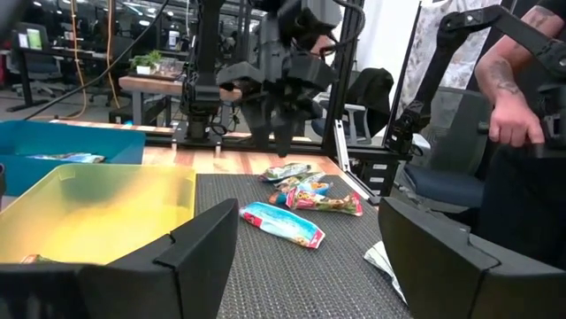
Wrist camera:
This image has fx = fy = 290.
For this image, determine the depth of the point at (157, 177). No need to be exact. Approximately 0.44m.
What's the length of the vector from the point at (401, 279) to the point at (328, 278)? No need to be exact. Approximately 0.29m.
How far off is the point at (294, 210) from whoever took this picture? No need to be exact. Approximately 0.50m.
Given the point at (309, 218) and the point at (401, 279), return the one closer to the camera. The point at (401, 279).
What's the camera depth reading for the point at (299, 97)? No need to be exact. Approximately 0.40m.
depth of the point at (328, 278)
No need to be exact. Approximately 0.36m.
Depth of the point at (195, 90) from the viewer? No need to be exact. Approximately 0.66m.
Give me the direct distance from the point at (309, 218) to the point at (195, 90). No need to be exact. Approximately 0.40m.
